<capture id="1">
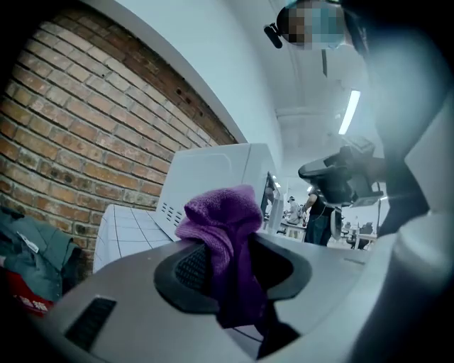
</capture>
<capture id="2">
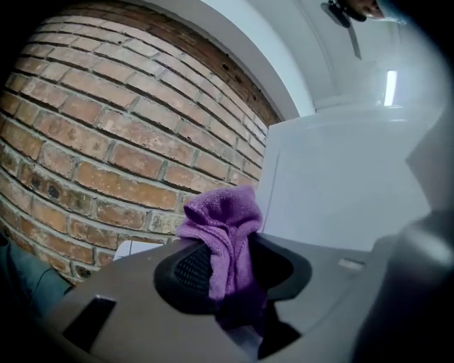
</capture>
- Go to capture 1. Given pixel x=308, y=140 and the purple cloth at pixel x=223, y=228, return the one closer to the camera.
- the purple cloth at pixel x=223, y=228
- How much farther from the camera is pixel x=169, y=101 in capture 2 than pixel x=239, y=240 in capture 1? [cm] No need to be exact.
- 12 cm
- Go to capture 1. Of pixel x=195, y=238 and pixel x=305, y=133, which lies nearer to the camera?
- pixel x=195, y=238
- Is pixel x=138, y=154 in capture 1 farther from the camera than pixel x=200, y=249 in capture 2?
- yes
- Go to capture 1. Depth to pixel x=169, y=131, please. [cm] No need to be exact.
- 47 cm
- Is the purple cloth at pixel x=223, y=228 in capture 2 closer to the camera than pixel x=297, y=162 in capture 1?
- yes
